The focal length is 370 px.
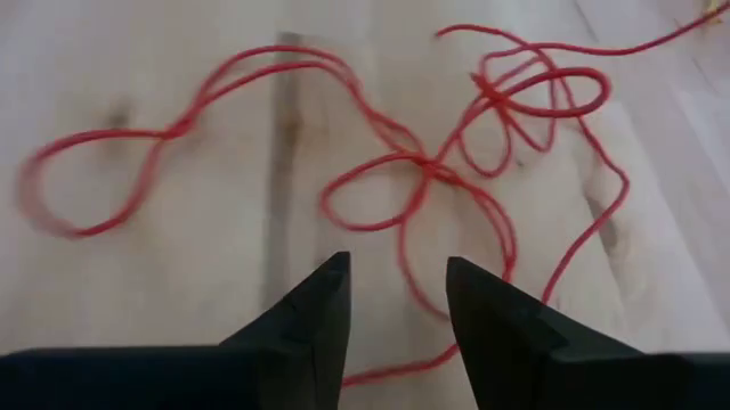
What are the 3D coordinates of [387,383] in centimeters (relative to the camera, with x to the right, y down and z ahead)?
(0.6, 5.2, 10.8)

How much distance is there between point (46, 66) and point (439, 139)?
0.15 metres

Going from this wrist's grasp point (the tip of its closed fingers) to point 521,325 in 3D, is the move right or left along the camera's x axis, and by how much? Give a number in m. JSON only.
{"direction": "right", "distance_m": 0.018}

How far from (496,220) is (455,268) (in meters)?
0.05

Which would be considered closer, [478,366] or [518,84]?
[478,366]

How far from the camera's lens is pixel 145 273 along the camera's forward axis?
0.11 m

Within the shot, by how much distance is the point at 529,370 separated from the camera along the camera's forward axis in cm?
6.4

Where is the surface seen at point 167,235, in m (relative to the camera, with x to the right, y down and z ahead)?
(-0.061, 0.009, 0.112)

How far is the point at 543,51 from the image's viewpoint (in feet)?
0.65

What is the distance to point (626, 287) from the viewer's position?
0.466 ft

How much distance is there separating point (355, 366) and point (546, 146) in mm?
126

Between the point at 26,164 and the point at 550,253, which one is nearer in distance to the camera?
the point at 26,164

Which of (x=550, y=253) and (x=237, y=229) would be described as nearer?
(x=237, y=229)

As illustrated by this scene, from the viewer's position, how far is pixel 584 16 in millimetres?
222

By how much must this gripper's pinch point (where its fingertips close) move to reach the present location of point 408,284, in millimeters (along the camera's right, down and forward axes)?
(3, 7, 14)

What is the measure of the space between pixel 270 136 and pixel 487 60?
0.12m

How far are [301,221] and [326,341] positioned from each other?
6.0cm

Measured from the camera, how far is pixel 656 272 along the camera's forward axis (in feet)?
0.49

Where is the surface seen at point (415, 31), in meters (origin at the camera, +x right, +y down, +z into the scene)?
(0.024, -0.086, 0.180)

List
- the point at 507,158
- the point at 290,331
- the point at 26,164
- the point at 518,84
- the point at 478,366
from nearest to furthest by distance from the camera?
the point at 290,331 < the point at 478,366 < the point at 26,164 < the point at 507,158 < the point at 518,84

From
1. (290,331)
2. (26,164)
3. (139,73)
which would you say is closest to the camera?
(290,331)

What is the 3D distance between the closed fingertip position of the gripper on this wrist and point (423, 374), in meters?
0.03

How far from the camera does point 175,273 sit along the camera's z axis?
0.354ft

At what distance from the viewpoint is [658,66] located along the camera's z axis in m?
0.22

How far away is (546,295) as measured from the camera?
13.3cm

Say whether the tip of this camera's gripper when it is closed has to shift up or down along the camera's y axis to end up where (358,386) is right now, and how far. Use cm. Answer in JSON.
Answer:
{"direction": "down", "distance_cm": 3.3}

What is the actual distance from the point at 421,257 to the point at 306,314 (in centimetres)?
6.7
